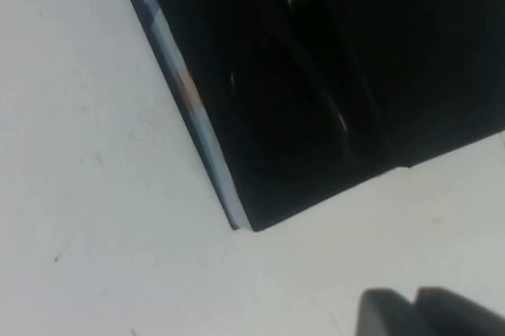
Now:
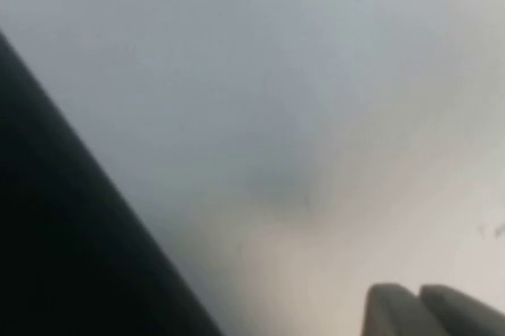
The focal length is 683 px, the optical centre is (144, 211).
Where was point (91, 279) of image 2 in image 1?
out of view
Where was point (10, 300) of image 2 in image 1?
out of view
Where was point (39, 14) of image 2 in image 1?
out of view
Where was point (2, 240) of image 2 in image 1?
out of view
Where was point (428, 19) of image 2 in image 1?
out of view
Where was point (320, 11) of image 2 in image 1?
out of view
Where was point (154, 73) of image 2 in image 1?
out of view
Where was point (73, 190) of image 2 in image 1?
out of view
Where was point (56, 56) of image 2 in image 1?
out of view
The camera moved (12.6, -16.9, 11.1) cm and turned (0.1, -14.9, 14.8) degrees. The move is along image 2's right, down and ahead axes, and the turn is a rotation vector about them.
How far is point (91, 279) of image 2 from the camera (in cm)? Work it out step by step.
In image 1: out of view, so can't triangulate
Depth by eye ~ 15.6 cm
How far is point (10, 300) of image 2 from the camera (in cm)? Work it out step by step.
In image 1: out of view, so can't triangulate
Depth by eye ~ 15.9 cm
